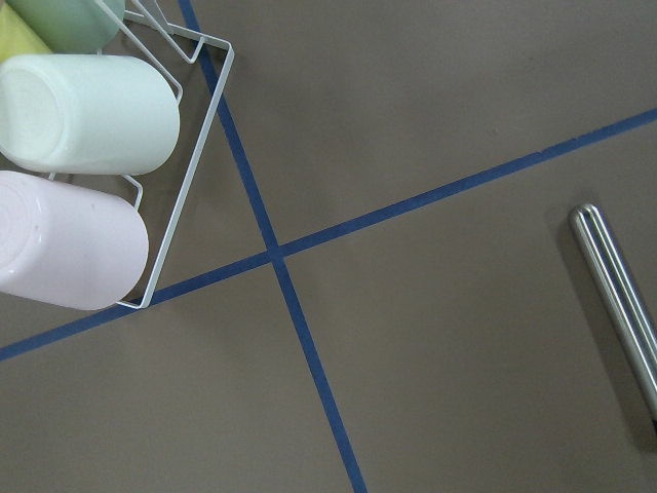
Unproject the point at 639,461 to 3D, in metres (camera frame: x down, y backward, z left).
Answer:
(0.167, -0.374, -0.244)

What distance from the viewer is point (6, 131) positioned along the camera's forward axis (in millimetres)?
239

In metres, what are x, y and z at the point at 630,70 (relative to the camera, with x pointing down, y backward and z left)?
(-0.152, -0.403, -0.256)

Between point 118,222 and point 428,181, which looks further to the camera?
point 428,181

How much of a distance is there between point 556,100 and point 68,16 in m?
0.369

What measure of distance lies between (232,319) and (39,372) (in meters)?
0.159

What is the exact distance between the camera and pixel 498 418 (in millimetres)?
377

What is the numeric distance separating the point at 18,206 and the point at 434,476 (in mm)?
337

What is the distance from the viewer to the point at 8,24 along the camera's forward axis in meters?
0.264

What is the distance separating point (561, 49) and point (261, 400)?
0.383 m

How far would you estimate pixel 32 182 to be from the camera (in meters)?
0.232

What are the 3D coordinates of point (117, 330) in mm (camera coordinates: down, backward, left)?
(65, -383, 170)

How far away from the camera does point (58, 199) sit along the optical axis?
0.239 meters

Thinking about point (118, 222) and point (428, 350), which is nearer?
point (118, 222)

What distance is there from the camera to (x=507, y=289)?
0.386 meters

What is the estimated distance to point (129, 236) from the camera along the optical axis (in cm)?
28.4

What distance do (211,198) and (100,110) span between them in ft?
0.488

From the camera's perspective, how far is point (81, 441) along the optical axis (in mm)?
375

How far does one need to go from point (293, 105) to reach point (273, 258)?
0.424 feet

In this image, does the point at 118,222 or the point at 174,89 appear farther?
the point at 174,89

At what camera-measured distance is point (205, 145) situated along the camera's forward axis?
0.397 metres
